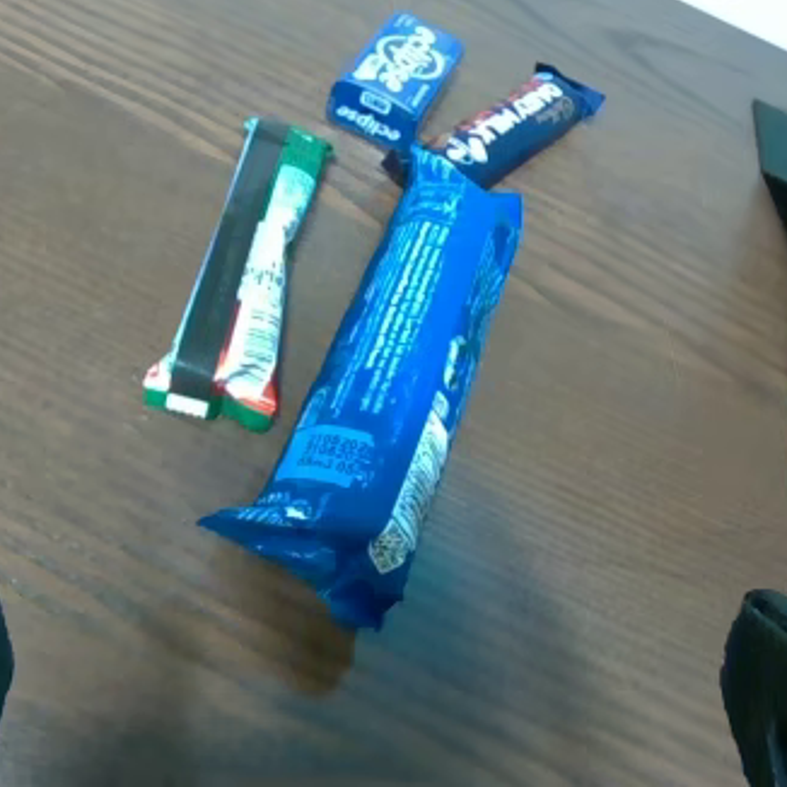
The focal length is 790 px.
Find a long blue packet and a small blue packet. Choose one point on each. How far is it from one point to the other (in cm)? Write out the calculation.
Long blue packet: pixel (331, 522), depth ≈ 18.9 cm
Small blue packet: pixel (385, 95), depth ≈ 33.1 cm
Difference across the image ≈ 15.1 cm
Depth difference = 33.1 - 18.9 = 14.2 cm
Straight-line distance = √(difference across the image² + depth difference²) = √(15.1² + 14.2²) = 20.7 cm
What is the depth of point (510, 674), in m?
0.22
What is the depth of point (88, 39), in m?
0.33
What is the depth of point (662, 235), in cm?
36.8
